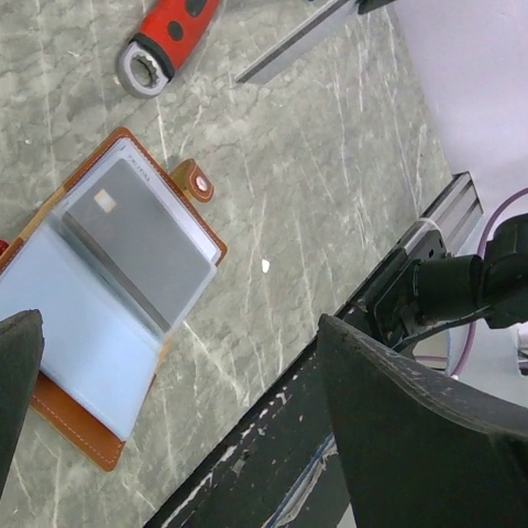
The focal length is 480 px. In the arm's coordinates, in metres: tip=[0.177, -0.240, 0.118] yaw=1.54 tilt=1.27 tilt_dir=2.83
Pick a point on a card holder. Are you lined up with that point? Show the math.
Card holder: at (57, 407)
Going straight down, the gripper lands at: (58, 343)
Error right in the picture: about 0.003 m
Error up in the picture: about -0.028 m
Picture right, in the arm's axes = (cos(yaw), sin(yaw)) = (cos(1.54), sin(1.54)) = (0.031, 1.000)
Picture up, in the arm's axes = (-sin(yaw), cos(yaw)) = (-1.000, 0.031)
Move = error right * picture right + error up * picture up = 0.003 * (0.031, 1.000) + (-0.028) * (-1.000, 0.031) = (0.028, 0.002) m
Target = tip + move = (0.177, -0.240) + (0.028, 0.002) = (0.205, -0.238) m
Distance to move = sqrt(0.028^2 + 0.002^2) = 0.028 m
Lined up (within 0.02 m)? 0.028 >= 0.02, so no
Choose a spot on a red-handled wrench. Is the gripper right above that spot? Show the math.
Red-handled wrench: at (174, 24)
Going straight down, the gripper lands at: (58, 343)
Error right in the picture: about 0.060 m
Error up in the picture: about 0.207 m
Picture right, in the arm's axes = (cos(yaw), sin(yaw)) = (cos(1.54), sin(1.54)) = (0.031, 1.000)
Picture up, in the arm's axes = (-sin(yaw), cos(yaw)) = (-1.000, 0.031)
Move = error right * picture right + error up * picture up = 0.060 * (0.031, 1.000) + 0.207 * (-1.000, 0.031) = (-0.205, 0.066) m
Target = tip + move = (0.177, -0.240) + (-0.205, 0.066) = (-0.028, -0.174) m
Distance to move = sqrt((-0.205)^2 + 0.066^2) = 0.215 m
Lined up (within 0.02 m)? 0.215 >= 0.02, so no
